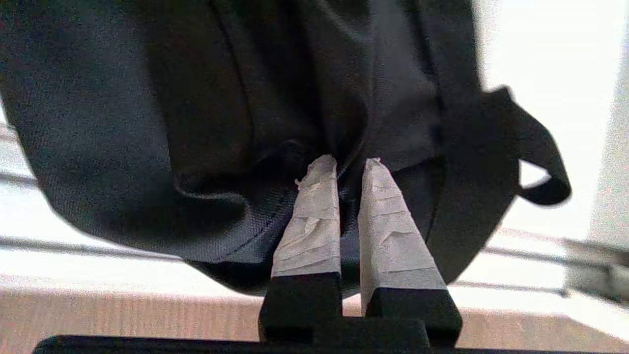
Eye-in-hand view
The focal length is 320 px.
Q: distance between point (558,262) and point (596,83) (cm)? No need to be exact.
About 24 centimetres.
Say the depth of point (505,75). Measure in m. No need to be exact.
I'd estimate 0.35 metres.
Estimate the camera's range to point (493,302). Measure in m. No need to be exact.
Approximately 0.37 metres.
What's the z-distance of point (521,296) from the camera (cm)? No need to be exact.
39 centimetres from the camera.
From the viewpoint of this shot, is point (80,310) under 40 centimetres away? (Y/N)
Y
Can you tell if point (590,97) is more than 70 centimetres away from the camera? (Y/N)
N
